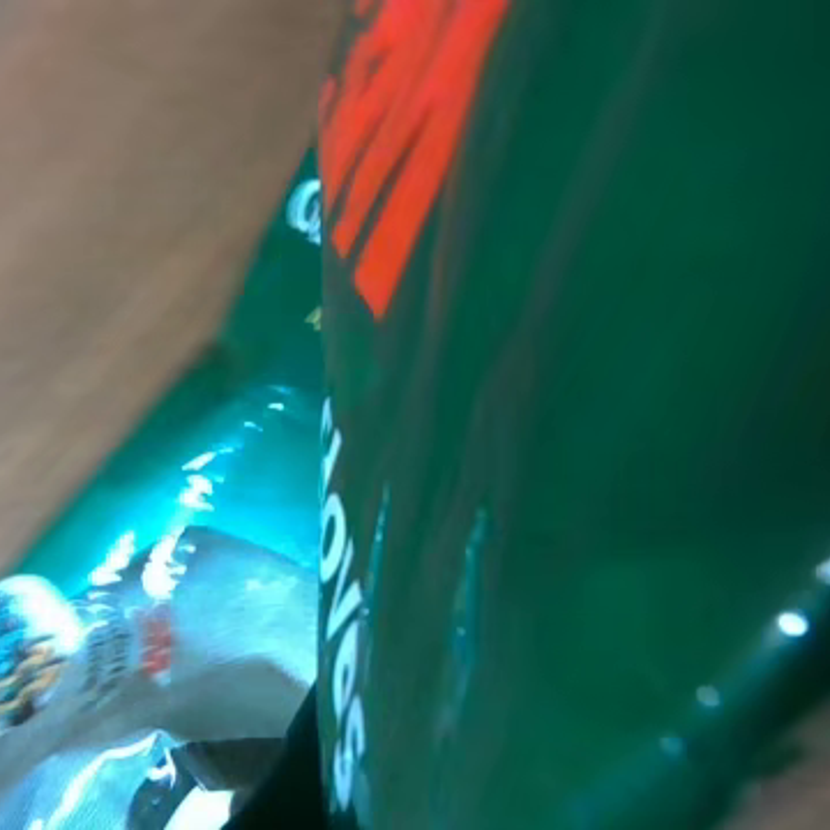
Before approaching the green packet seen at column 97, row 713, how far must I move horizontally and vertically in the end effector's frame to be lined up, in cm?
Left: 4.9 cm; down: 2.8 cm
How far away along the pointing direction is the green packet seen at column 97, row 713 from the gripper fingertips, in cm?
~2.2 cm
